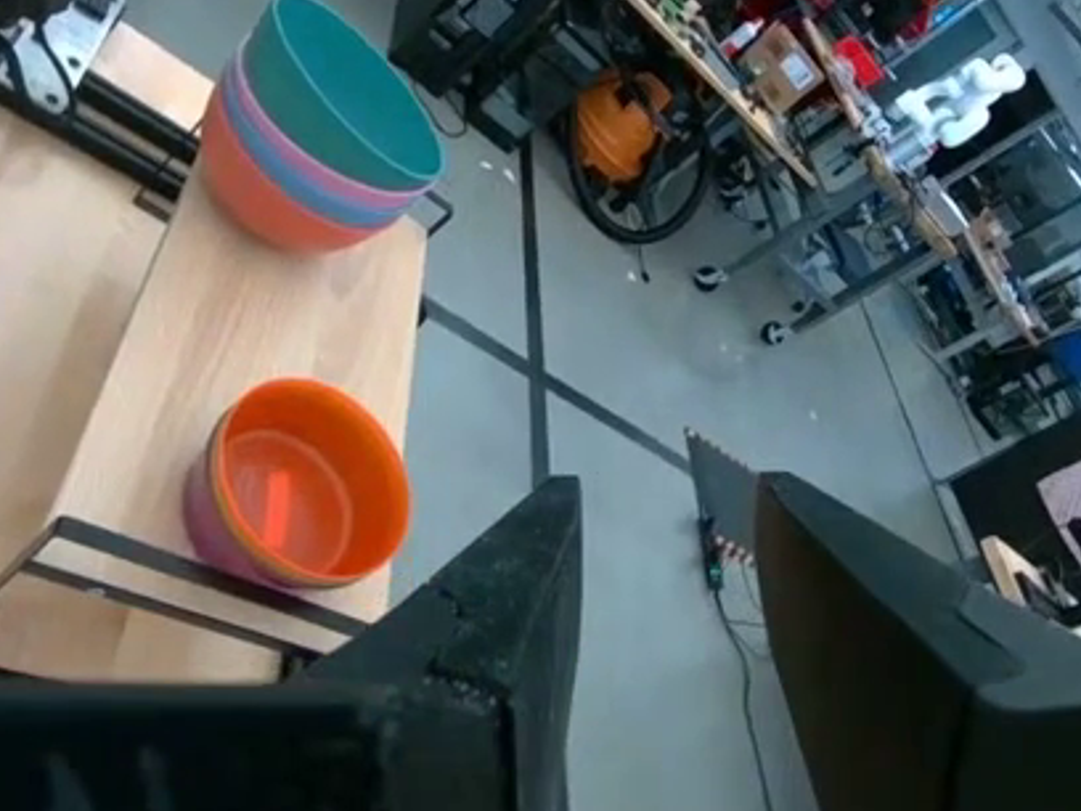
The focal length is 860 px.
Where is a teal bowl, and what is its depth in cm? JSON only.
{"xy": [356, 94], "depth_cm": 60.0}
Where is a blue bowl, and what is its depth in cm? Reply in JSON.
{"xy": [303, 192], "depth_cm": 54.0}
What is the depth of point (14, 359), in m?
0.582
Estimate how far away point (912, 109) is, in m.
3.293
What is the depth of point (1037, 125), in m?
5.199
